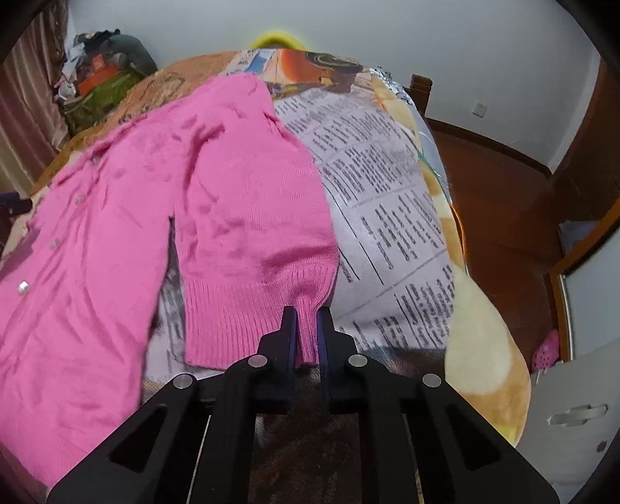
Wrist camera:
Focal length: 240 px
Operator: Determine the distance from the ribbed cuff at (306, 330) to point (289, 180). Write "not visible" for anything that's not in the picture.
Robot: Roughly 3.5 inches
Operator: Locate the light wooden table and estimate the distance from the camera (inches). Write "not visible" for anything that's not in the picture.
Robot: not visible
